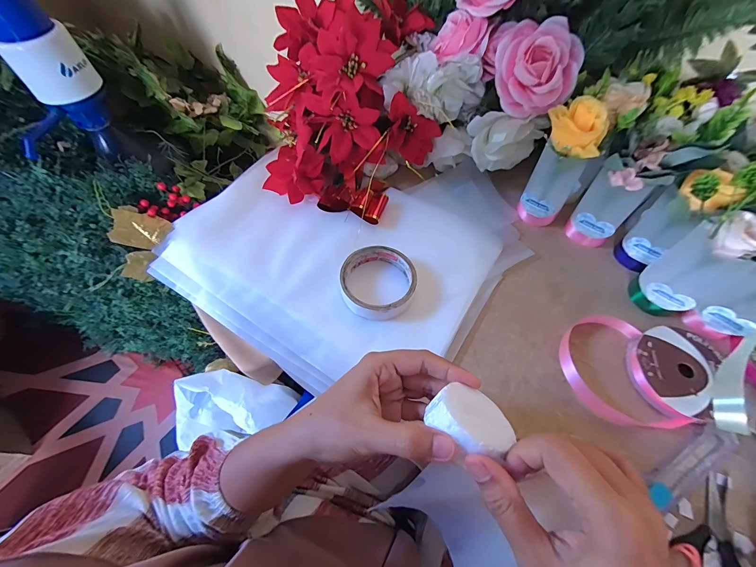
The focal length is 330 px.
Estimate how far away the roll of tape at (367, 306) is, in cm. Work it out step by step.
Edges: (339, 282), (417, 282)
Actual size: about 8.9 cm
Size in the image = 417 - 339 = 78 px
Distance from the camera = focal length * actual size / size in the image = 330 * 8.9 / 78 = 37.7 cm
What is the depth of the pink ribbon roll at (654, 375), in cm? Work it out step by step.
Edges: (558, 346), (716, 372)
Actual size: about 16.4 cm
Size in the image = sqrt((716 - 558)^2 + (372 - 346)^2) = 160 px
Distance from the camera = focal length * actual size / size in the image = 330 * 16.4 / 160 = 33.8 cm
